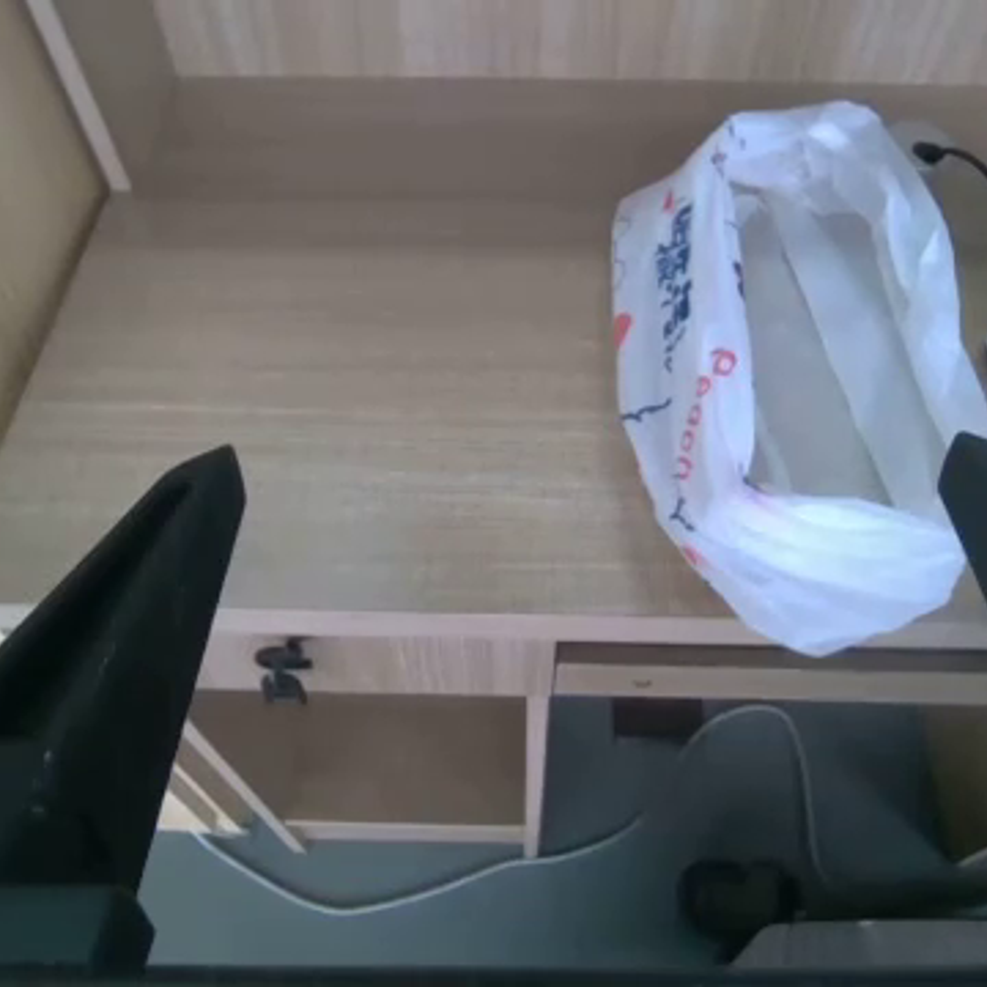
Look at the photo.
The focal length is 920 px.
<question>Is the bag's width bigger than 9 centimetres?</question>
<answer>yes</answer>
